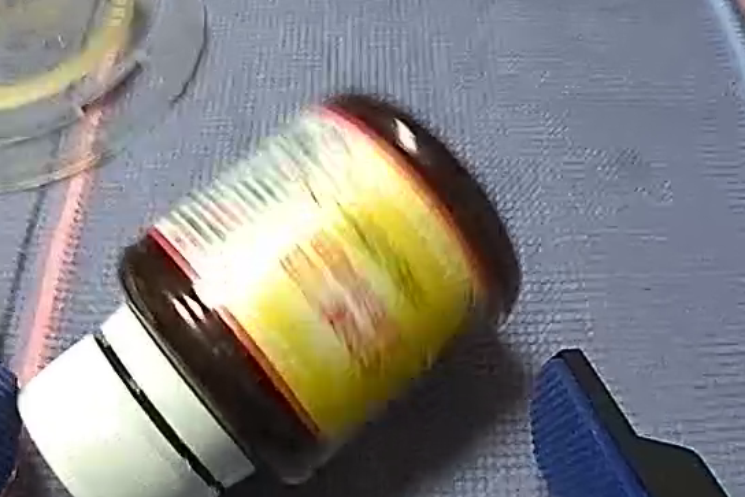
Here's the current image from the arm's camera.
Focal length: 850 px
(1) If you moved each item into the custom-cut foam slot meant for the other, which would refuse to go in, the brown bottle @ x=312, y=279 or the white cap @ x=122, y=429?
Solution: the brown bottle
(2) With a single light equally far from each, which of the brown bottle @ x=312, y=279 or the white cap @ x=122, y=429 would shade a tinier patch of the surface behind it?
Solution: the white cap
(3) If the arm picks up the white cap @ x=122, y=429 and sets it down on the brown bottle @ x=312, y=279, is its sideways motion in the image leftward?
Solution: no
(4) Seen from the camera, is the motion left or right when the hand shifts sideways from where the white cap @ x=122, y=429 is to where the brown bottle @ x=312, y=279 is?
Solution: right
